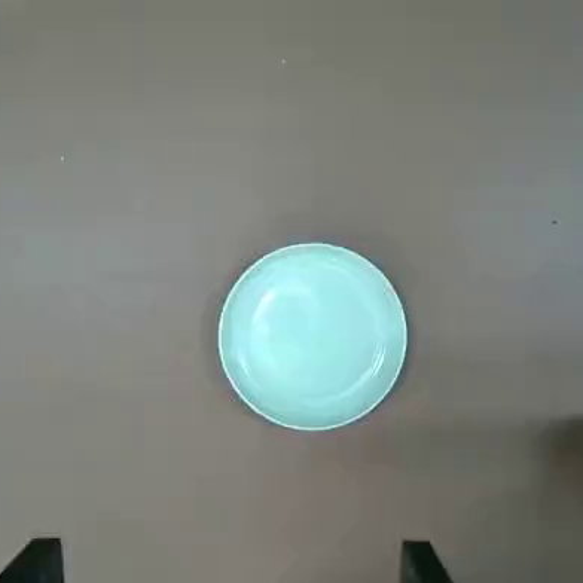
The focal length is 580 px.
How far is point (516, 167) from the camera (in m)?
0.616
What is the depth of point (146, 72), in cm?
61.9
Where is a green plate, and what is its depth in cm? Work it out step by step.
Location: (314, 335)
Edge pixels: (219, 337), (406, 337)
Apparent size = 406 - 219 = 187 px
Real size ≈ 20.1 cm
Distance = focal length × real size / apparent size = 580 × 20.1 / 187 = 62.3 cm
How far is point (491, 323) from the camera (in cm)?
63.4
